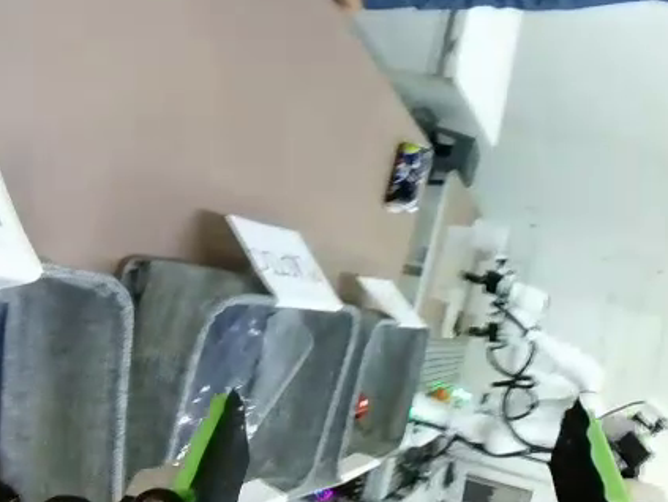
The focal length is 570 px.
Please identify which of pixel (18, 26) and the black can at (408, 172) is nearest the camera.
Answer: It looks like pixel (18, 26) is nearer.
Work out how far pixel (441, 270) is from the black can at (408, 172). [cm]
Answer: 117.0 cm
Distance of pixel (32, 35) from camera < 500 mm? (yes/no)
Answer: yes
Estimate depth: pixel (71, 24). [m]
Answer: It's about 0.342 m away.
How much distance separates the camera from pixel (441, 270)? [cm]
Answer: I'd estimate 204.5 cm.
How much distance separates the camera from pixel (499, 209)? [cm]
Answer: Maybe 368.3 cm.
